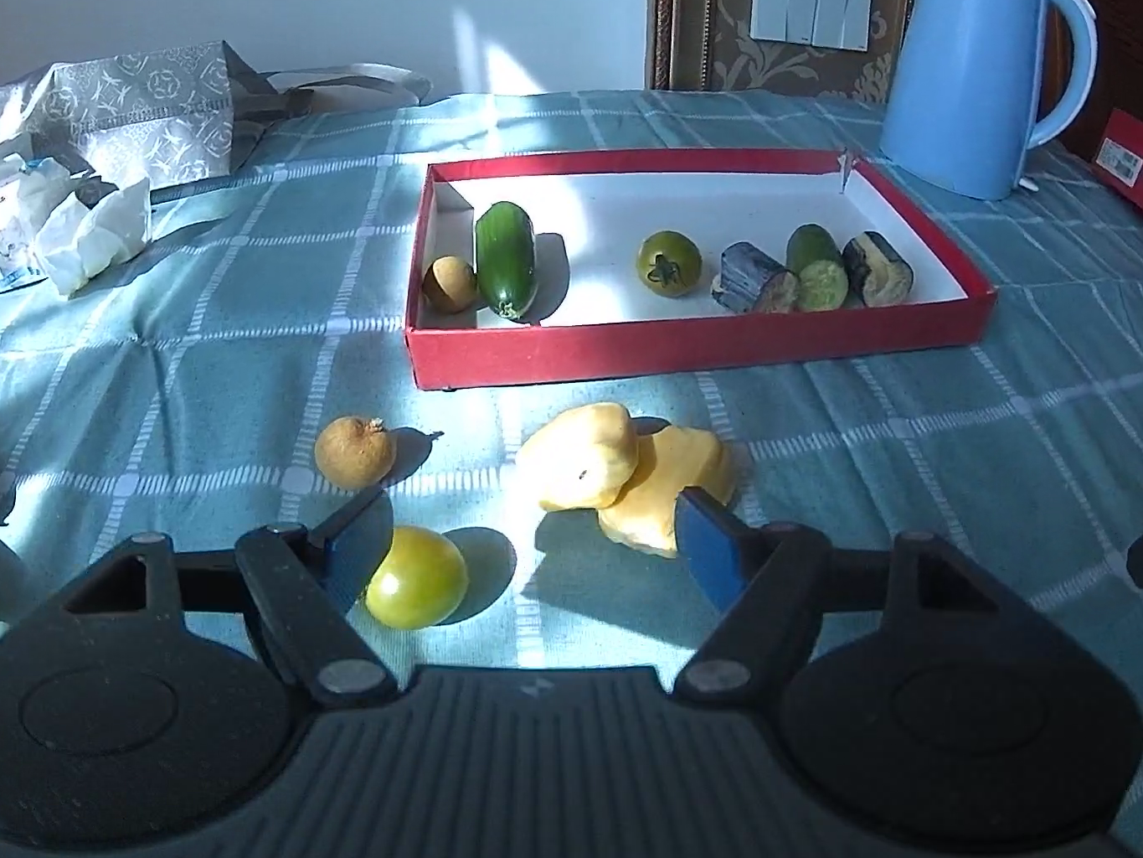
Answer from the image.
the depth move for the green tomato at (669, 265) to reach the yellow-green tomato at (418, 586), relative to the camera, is closer
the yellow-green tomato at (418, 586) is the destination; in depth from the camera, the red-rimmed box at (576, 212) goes closer
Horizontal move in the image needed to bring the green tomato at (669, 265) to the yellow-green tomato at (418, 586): left.
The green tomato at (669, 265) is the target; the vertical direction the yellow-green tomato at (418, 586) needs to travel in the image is up.
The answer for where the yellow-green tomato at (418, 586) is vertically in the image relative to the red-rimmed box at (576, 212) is down.
